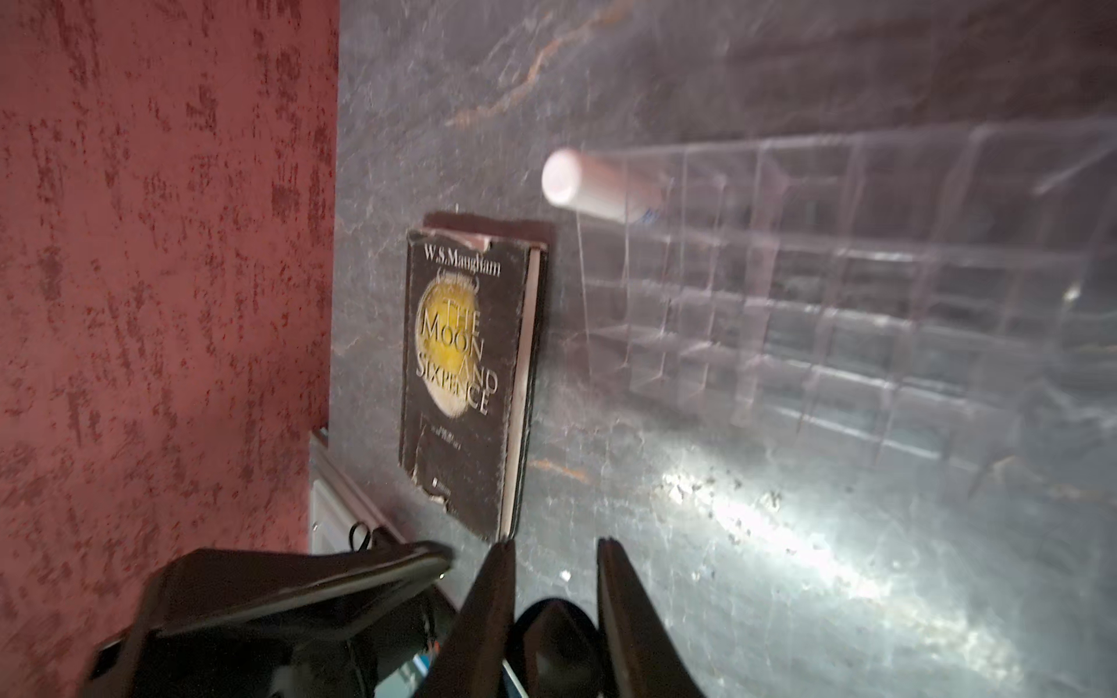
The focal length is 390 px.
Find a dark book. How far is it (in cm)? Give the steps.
Pixel: (475, 277)
Edges: (456, 517), (477, 234)
Span in pixels = √((477 − 456)² + (517 − 234)²) = 284 px
Actual span ≈ 21.7 cm
Distance from the camera = focal length × actual span ÷ span in pixels = 390 × 21.7 ÷ 284 = 29.8 cm
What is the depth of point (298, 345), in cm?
53.8
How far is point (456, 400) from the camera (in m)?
0.318
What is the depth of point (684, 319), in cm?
21.3
